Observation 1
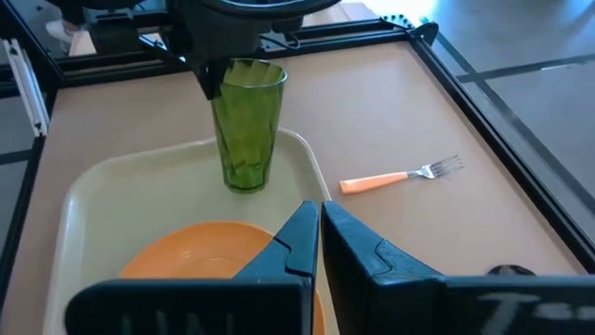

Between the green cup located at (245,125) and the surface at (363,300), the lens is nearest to the surface at (363,300).
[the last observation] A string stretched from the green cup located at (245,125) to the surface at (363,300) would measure 308 millimeters.
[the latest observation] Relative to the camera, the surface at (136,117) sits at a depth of 569 millimeters.
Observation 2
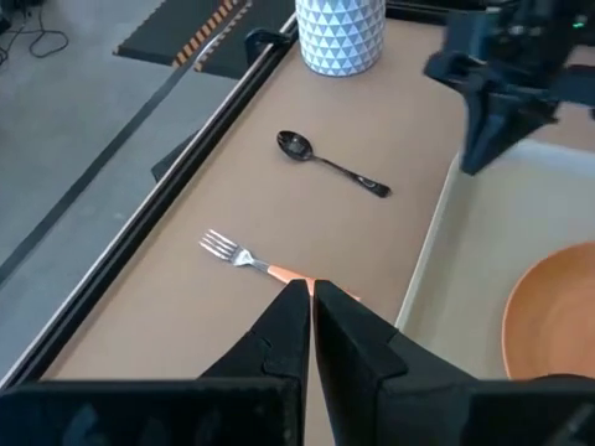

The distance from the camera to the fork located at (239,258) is 497 millimeters.
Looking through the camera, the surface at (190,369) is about 429 millimeters away.
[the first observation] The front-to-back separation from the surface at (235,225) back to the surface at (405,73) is 263 millimeters.
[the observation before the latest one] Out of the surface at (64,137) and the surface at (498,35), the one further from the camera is the surface at (498,35).
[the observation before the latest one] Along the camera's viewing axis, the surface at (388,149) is 537 millimeters out.
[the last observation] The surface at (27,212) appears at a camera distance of 1950 millimeters.
